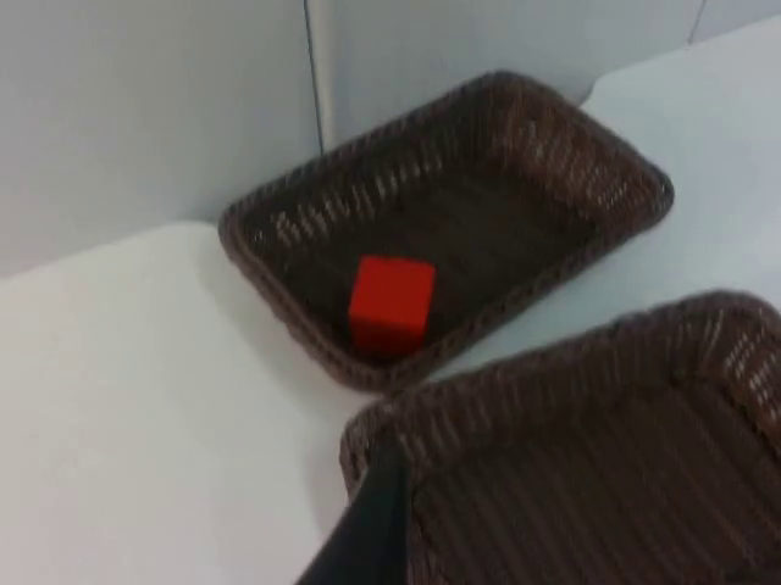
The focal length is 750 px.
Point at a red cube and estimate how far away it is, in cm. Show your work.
Location: (391, 302)
Edge pixels: (380, 355), (398, 258)
Size in the image = sqrt((398 - 380)^2 + (355 - 258)^2) = 99 px
True size ≈ 6.6 cm
Distance from the camera = focal length * true size / size in the image = 750 * 6.6 / 99 = 50.0 cm
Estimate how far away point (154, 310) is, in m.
0.560
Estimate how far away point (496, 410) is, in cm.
46.4
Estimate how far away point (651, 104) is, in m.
0.702
